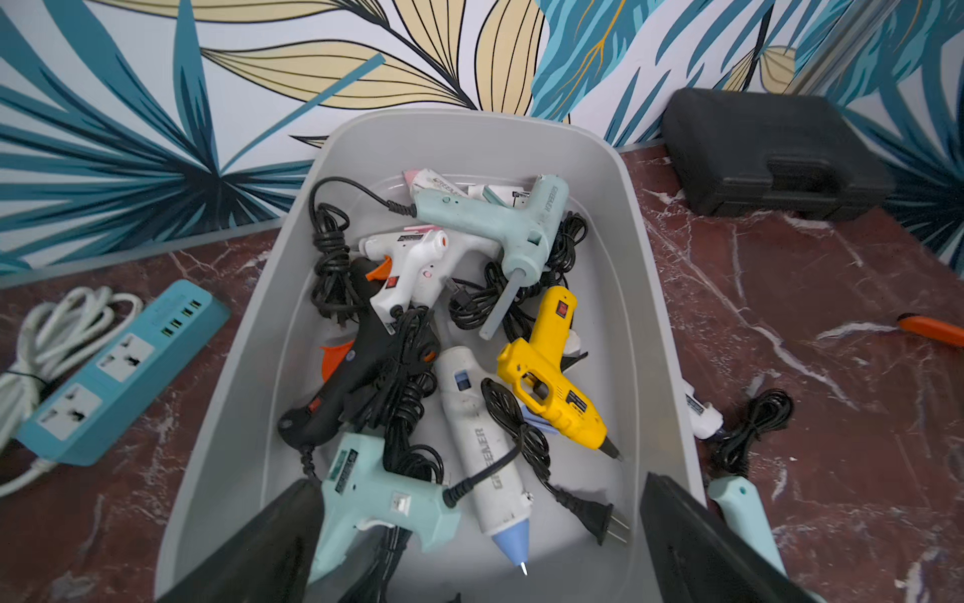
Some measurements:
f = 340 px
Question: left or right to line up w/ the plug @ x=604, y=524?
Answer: right

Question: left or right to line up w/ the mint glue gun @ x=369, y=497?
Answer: left

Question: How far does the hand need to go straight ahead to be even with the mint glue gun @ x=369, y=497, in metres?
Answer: 0.086 metres

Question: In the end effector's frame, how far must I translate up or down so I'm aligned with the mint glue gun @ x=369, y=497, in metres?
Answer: down 0.127 metres

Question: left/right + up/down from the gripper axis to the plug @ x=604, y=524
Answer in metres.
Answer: right 0.097 metres, down 0.179 metres

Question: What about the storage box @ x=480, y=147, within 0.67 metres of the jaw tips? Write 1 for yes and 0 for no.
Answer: 1

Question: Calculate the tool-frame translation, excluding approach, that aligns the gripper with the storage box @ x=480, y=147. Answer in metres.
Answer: left 0.001 metres, up 0.057 metres

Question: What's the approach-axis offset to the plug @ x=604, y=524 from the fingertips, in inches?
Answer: 3.9 inches

